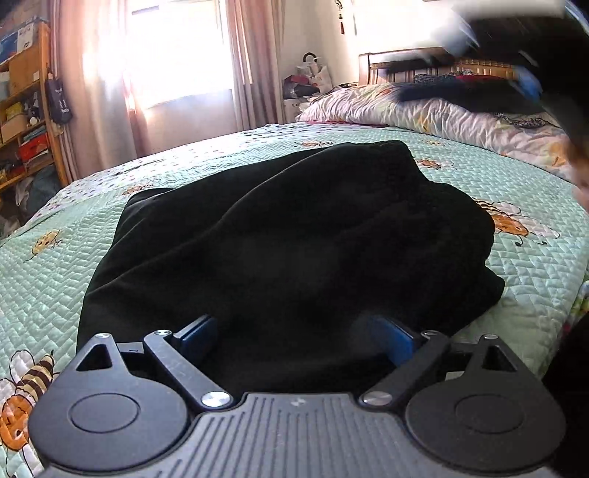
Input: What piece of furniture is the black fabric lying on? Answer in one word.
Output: Bed
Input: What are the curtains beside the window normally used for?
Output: They are used to block light and give privacy.
Input: Give the depth of the spot at pixel (101, 164) relative to the camera.
Output: ~175.1 centimeters
Input: Measure how much further back the point at pixel (423, 110) is relative to the soft black fabric garment at pixel (287, 235).
Output: ~76.4 centimeters
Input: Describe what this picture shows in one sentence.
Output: A dark gripper is in front of a piece of black fabric lying on a bed with a pale green quilted cover, with a curtained window and shelves in the background.
